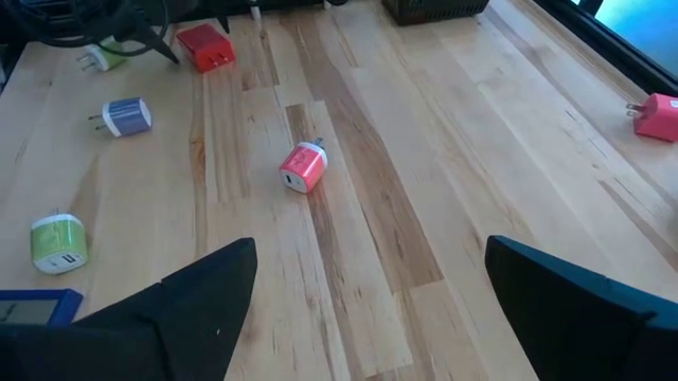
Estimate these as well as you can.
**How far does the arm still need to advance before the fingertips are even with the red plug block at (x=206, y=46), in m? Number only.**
0.342

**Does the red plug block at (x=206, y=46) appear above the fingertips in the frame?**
yes

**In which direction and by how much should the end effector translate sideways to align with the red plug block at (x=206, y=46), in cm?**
left by 17.7

